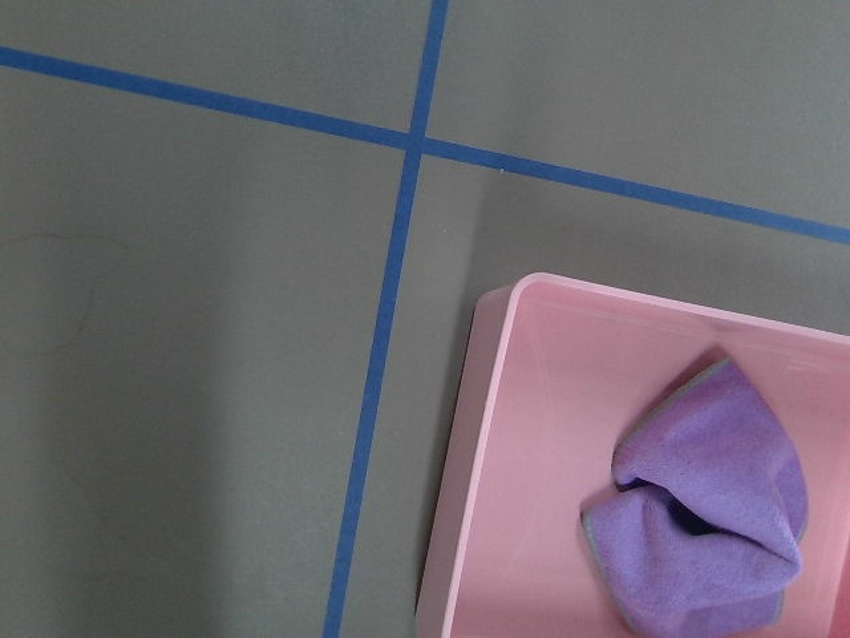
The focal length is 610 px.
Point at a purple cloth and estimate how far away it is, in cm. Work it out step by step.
Pixel: (709, 512)
Edges: (606, 583), (797, 456)
Size in the image = sqrt((797 - 606)^2 + (583 - 456)^2) = 229 px
True size: about 15.5 cm
Distance from the camera = focal length * true size / size in the image = 610 * 15.5 / 229 = 41.3 cm
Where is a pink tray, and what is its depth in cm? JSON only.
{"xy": [518, 439], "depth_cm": 39.5}
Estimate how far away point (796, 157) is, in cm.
42.0
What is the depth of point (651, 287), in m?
0.408
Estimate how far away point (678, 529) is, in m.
0.396
